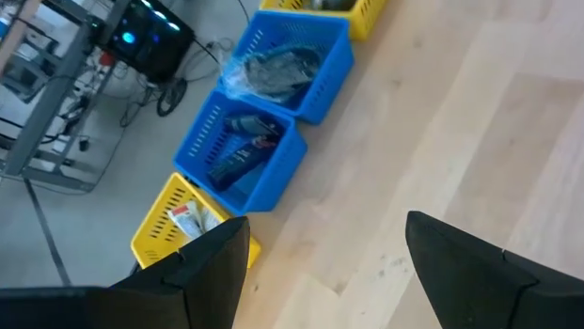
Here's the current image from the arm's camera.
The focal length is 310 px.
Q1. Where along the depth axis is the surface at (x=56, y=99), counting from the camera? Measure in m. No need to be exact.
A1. Approximately 2.25 m.

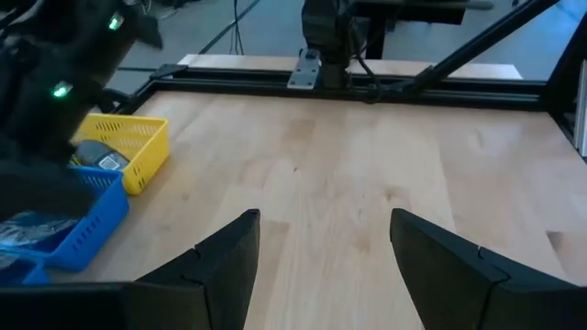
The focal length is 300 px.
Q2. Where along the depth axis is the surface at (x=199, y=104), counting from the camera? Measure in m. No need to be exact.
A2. Approximately 0.56 m.

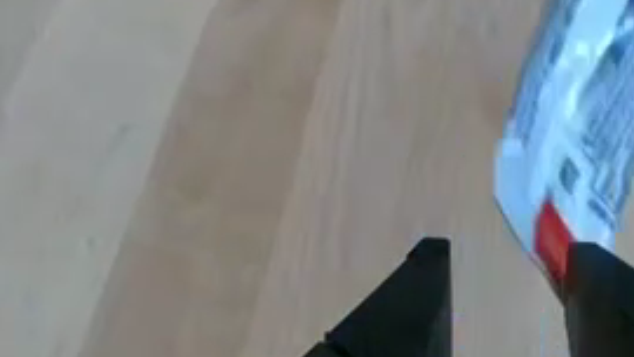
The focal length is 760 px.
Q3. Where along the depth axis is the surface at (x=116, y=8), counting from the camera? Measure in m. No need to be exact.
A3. Approximately 0.27 m.

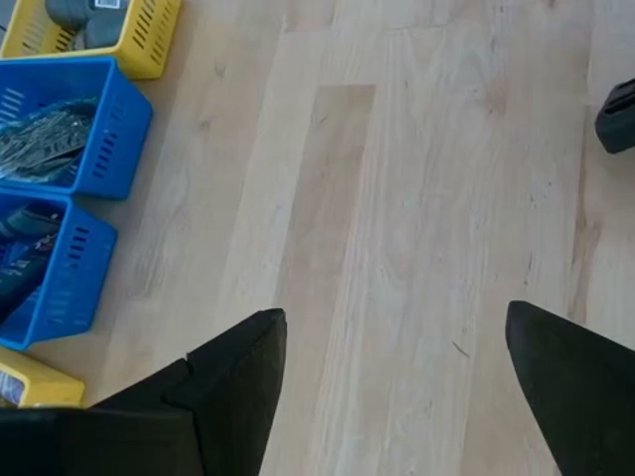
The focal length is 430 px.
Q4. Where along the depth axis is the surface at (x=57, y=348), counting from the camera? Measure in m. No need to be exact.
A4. Approximately 0.38 m.

